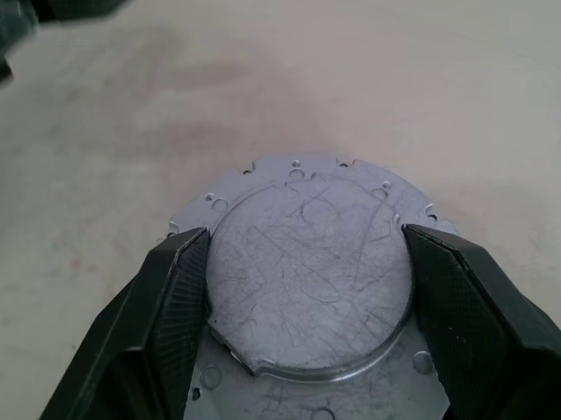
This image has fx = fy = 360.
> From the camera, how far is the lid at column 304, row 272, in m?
The camera is 0.091m from the lid at column 304, row 272.
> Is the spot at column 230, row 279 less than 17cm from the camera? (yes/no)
Yes
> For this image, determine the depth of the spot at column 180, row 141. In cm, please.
About 20.7cm.
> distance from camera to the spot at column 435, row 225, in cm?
That's 10.4cm.
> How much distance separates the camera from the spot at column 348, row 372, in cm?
Maybe 7.8cm.
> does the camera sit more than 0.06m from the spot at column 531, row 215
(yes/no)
Yes
